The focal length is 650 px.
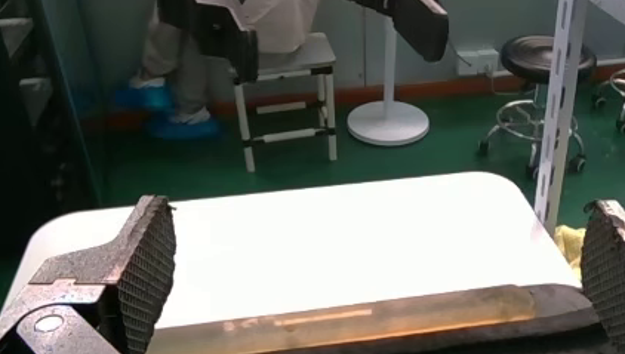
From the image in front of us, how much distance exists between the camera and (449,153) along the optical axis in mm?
2491

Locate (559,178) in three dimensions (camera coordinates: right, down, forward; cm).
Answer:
(29.0, 0.2, 74.4)

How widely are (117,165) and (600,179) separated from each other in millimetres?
1792

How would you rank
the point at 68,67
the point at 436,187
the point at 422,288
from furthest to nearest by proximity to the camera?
1. the point at 68,67
2. the point at 436,187
3. the point at 422,288

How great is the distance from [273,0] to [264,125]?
56.0 cm

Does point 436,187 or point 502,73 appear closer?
point 436,187

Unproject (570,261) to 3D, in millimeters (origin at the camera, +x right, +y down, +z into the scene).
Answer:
(299, 98, 731)

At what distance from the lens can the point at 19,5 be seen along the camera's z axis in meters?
1.96

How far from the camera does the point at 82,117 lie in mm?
2092

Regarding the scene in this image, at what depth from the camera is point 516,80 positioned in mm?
2863

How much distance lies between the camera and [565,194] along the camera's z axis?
2.18 meters

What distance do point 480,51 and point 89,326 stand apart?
285.2 centimetres

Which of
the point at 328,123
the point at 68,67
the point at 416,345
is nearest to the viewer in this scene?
the point at 416,345

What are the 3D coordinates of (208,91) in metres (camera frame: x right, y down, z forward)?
(-0.418, -0.347, 2.639)

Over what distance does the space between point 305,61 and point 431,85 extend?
793mm

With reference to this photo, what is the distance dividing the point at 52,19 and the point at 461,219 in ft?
5.26

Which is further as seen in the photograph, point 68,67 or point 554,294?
point 68,67

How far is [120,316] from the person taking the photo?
0.12 meters

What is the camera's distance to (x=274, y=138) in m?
2.47

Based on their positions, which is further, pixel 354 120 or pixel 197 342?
pixel 354 120

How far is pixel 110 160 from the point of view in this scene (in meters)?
2.55

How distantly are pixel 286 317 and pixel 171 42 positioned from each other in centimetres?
203.1

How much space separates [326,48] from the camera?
2324 millimetres
